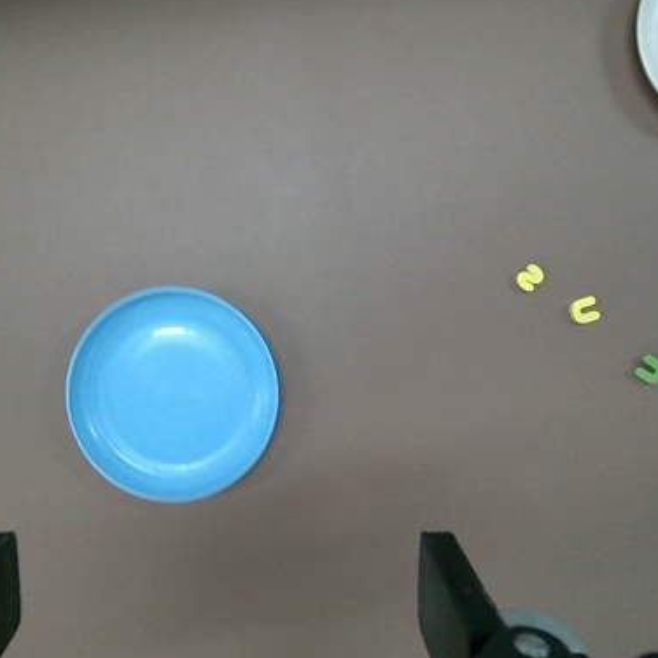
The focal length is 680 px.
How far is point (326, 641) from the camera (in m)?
0.644
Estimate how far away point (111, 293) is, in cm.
65.5
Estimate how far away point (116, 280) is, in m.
0.655
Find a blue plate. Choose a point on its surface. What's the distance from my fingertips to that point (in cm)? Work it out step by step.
Where the fingertips would meet: pixel (221, 545), depth ≈ 16.4 cm
Blue plate: pixel (172, 396), depth ≈ 64.5 cm
Ahead = object depth − fingertip depth = 64.5 − 16.4 = 48.1 cm
Right of the fingertips ≈ -7.7 cm
Down from the fingertips ≈ 3.9 cm
Distance = √(ahead² + right² + down²) = √(48.1² + (-7.7)² + 3.9²) = 48.9 cm
